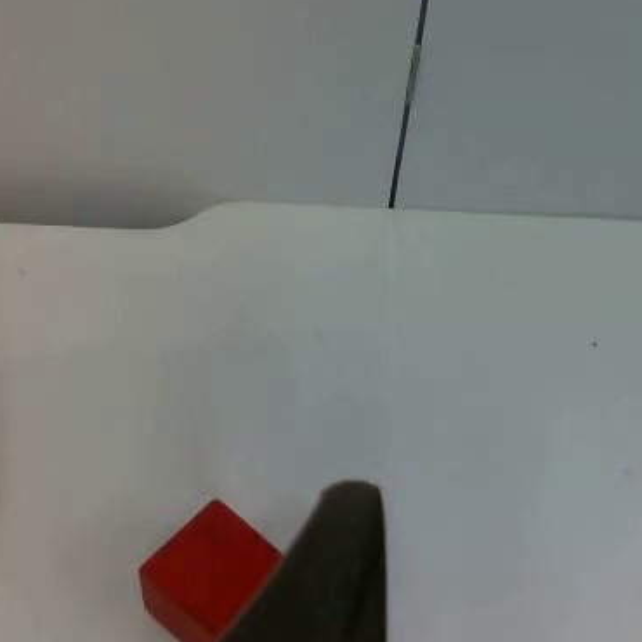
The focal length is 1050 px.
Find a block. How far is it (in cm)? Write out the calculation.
Pixel: (210, 571)
Opposite edges: (162, 624), (247, 524)
Size in the image = √((247 − 162)² + (624 − 524)²) = 131 px
True size ≈ 6.2 cm
Distance from the camera = focal length × true size ÷ size in the image = 1050 × 6.2 ÷ 131 = 49.7 cm
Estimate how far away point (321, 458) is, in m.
0.597
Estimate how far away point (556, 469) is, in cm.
61.4
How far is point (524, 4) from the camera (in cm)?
60.9
